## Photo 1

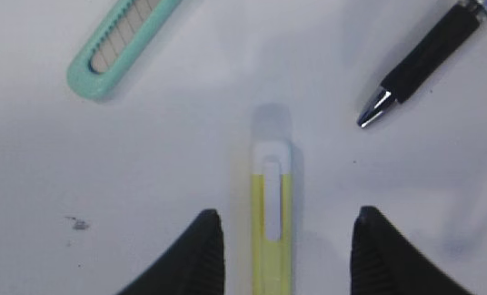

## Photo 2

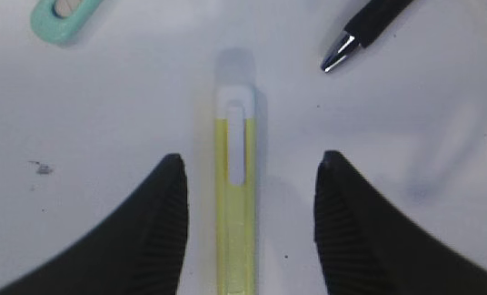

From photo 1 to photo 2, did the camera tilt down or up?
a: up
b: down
b: down
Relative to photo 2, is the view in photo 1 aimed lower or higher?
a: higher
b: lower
a: higher
